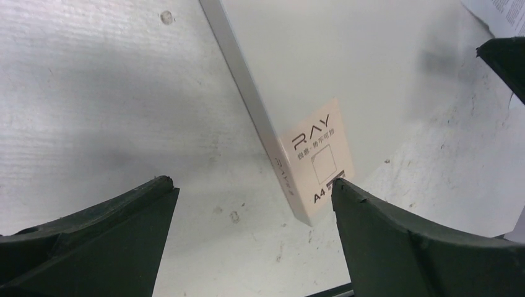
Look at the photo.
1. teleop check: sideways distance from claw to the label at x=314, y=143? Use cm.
4.4 cm right
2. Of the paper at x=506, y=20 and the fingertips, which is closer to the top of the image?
the paper at x=506, y=20
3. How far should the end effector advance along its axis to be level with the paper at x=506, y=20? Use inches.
approx. 9.1 in
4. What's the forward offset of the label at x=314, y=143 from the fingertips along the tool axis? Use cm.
approx. 5.0 cm
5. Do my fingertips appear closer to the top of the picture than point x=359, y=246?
yes
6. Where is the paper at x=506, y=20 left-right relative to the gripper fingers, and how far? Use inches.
11.2 in right
